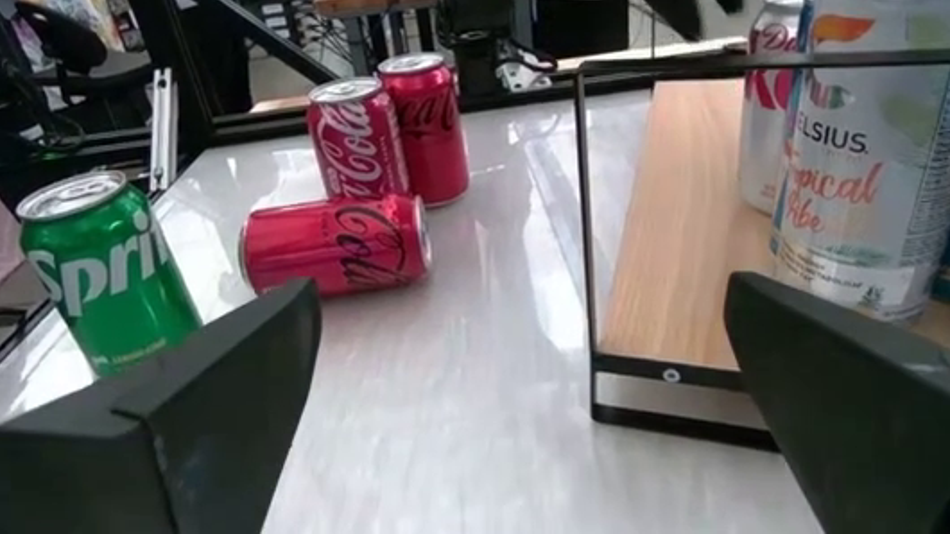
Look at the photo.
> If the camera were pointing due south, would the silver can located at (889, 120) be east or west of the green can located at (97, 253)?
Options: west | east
west
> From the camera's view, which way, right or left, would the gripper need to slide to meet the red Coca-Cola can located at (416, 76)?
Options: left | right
left
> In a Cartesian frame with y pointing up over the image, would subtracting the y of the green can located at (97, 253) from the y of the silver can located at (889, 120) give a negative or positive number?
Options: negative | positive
positive
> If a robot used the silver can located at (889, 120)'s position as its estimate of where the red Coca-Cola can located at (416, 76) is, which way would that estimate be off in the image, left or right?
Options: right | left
right
